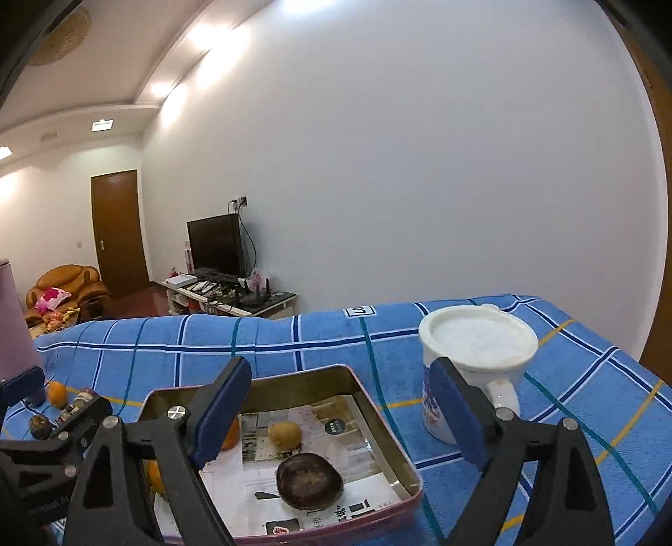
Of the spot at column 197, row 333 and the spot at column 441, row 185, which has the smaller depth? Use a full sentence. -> Comparing the spot at column 197, row 333 and the spot at column 441, row 185, the smaller distance from the camera belongs to the spot at column 197, row 333.
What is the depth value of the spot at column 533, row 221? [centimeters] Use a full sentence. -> The image puts the spot at column 533, row 221 at a depth of 78 centimeters.
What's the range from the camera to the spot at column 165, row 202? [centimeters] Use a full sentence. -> The distance from the camera to the spot at column 165, row 202 is 258 centimeters.
